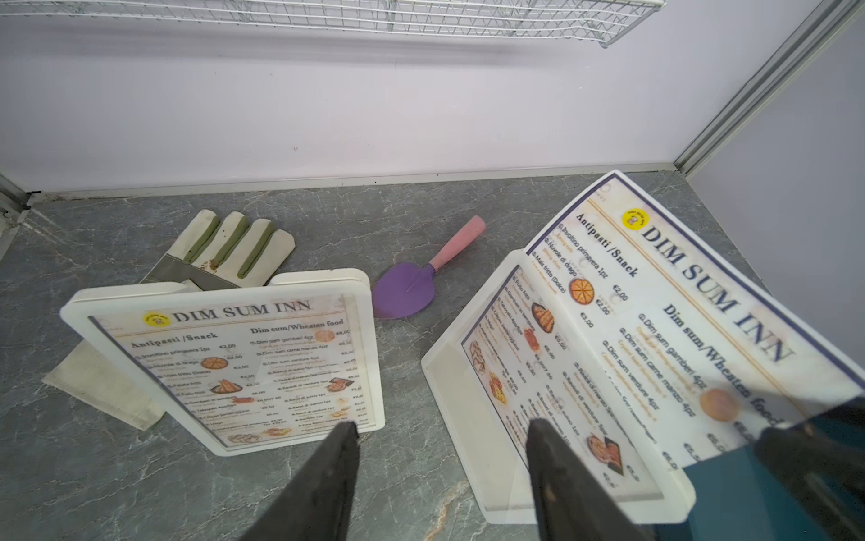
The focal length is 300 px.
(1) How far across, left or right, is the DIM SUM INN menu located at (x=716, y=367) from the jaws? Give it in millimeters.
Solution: 127 right
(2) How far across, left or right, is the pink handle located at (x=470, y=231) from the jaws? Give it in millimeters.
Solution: 52 right
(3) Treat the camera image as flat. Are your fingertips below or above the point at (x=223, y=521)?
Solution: above
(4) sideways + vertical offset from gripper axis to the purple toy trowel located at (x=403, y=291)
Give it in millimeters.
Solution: 45 left, 134 down
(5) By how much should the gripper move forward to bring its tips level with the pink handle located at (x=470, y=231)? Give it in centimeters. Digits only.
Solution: 37.2
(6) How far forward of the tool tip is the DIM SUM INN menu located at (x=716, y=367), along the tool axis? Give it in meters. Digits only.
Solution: 0.041
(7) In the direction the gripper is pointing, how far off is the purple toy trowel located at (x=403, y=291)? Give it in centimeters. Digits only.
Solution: 30.3
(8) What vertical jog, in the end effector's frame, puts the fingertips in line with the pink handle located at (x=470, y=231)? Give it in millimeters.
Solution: 77 down
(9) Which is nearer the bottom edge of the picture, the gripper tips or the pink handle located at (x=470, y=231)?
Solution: the gripper tips
